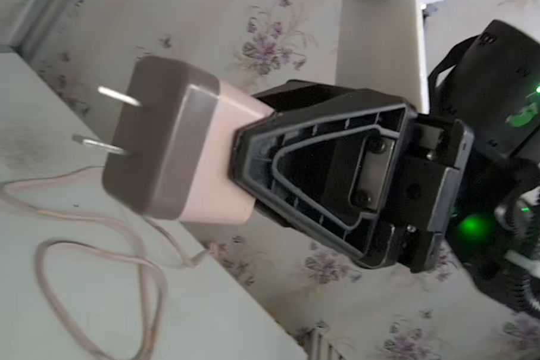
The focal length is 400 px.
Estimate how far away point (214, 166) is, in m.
0.121
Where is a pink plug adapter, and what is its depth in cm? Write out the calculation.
Pixel: (175, 144)
Opposite edges: (169, 219), (211, 73)
Span in pixels = √((211 − 169)² + (219 − 73)²) = 152 px
Physical span ≈ 4.1 cm
Depth = focal length × physical span ÷ span in pixels = 400 × 4.1 ÷ 152 = 10.8 cm
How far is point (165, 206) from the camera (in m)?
0.114
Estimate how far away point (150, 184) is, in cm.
11.1
